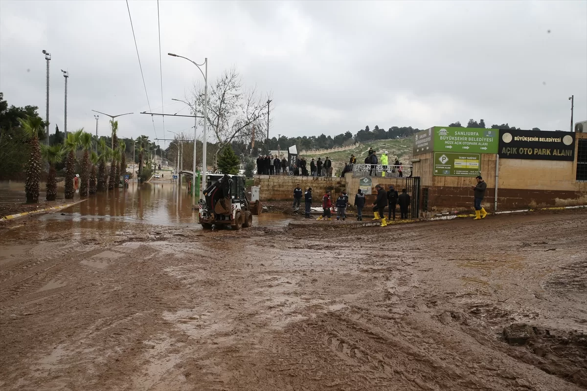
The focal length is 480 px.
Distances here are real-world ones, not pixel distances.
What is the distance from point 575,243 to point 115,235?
13.5 meters

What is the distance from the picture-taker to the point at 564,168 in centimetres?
2198

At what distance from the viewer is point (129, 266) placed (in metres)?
10.4

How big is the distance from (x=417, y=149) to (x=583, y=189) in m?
7.89

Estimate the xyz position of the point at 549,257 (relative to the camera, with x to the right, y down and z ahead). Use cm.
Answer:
(570, 139, 1075)

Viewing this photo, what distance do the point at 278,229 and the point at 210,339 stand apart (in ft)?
45.0

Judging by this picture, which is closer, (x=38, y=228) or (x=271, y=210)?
(x=38, y=228)

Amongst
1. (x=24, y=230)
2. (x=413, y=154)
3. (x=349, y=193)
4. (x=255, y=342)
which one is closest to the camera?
(x=255, y=342)

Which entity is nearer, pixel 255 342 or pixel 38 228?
pixel 255 342

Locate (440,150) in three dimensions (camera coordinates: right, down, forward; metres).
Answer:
(6.85, -2.09, 22.58)

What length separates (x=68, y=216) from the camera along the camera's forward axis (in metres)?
22.1

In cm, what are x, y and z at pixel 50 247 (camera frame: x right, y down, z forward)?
(-640, 137, 1271)

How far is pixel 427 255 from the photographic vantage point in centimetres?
1191

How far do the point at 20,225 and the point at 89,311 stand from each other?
525 inches

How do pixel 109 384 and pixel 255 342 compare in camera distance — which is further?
pixel 255 342

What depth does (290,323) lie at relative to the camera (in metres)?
6.31

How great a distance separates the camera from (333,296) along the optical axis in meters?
7.86

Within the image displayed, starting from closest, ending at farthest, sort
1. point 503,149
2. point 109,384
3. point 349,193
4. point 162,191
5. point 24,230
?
point 109,384 → point 24,230 → point 503,149 → point 349,193 → point 162,191

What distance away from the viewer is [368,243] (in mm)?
14750

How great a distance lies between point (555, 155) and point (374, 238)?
1160cm

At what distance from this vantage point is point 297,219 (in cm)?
2500

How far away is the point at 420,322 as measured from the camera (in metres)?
6.42

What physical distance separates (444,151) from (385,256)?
1208 centimetres
